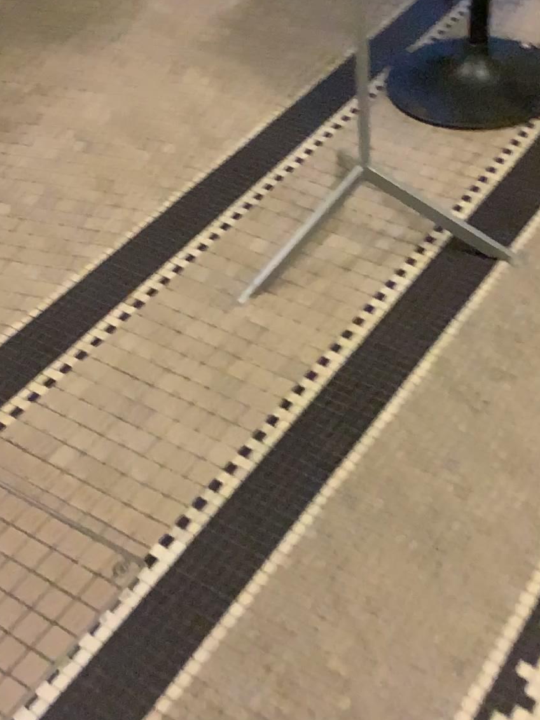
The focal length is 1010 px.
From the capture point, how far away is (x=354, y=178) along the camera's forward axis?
2136mm

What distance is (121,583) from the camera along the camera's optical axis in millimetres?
1483

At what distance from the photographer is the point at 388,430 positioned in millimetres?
1646

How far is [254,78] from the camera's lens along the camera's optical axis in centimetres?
254

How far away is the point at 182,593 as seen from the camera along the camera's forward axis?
4.80 feet

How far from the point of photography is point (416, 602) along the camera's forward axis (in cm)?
141

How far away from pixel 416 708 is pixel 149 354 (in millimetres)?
811

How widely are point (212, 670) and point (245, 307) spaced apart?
0.74 meters

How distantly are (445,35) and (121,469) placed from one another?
1.58 meters

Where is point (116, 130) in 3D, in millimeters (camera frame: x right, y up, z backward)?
(-365, 546, -2405)

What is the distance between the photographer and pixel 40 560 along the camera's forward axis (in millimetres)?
1527

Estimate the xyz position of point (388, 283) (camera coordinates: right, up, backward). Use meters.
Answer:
(0.23, 0.15, -1.91)

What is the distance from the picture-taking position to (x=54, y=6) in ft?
9.76

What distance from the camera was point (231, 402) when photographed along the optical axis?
173cm

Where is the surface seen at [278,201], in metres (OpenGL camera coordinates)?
(0.02, 0.34, -2.14)
